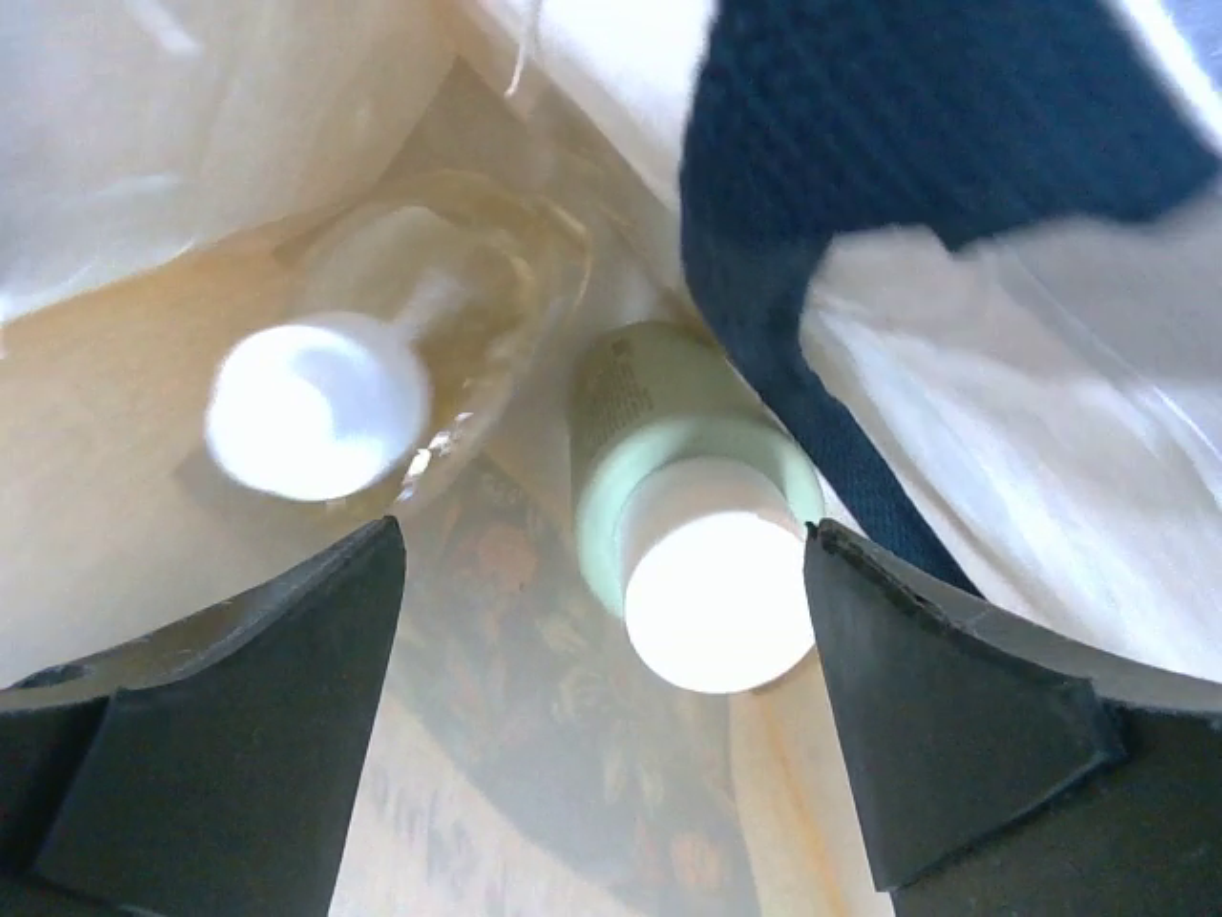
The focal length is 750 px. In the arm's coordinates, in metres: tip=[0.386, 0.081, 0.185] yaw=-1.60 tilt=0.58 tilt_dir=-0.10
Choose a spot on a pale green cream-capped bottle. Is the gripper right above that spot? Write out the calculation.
Pale green cream-capped bottle: at (697, 516)
Where the gripper would land: (594, 468)
Offset right in the image ~ 0.021 m
Offset up in the image ~ 0.000 m
Image right, in the arm's axes = (cos(yaw), sin(yaw)) = (cos(-1.60), sin(-1.60)) = (-0.029, -1.000)
Image up, in the arm's axes = (-sin(yaw), cos(yaw)) = (1.000, -0.029)
Move = offset right * image right + offset up * image up = 0.021 * (-0.029, -1.000) + 0.000 * (1.000, -0.029) = (-0.001, -0.021) m
Goal = tip + move = (0.386, 0.081) + (-0.001, -0.021) = (0.385, 0.060) m
Distance to move = sqrt((-0.001)**2 + (-0.021)**2) = 0.021 m
Lined up (within 0.02 m)? 0.021 >= 0.02, so no
